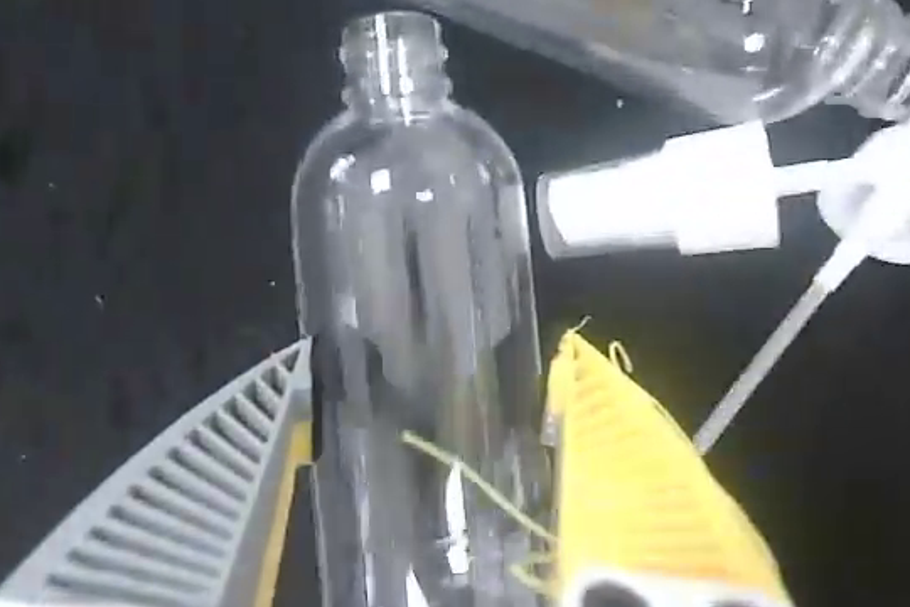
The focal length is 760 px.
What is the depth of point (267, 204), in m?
0.16
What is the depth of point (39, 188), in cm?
16.1
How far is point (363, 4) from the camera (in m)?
0.16
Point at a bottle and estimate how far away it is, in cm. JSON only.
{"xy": [410, 216], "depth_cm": 12.0}
